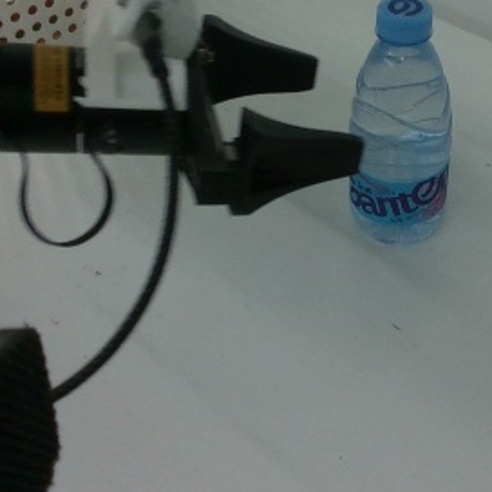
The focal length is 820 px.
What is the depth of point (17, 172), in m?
0.60
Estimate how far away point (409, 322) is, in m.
0.49
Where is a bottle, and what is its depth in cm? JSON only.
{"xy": [402, 105], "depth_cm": 47.3}
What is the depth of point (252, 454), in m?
0.43
